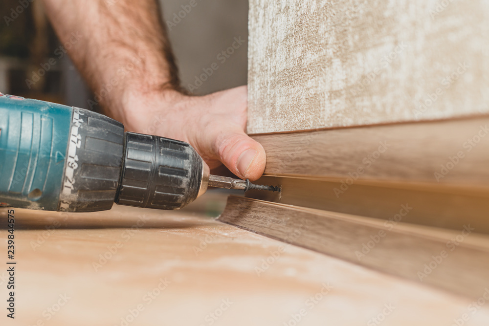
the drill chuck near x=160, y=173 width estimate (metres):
0.044
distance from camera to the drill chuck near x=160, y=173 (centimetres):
30.5
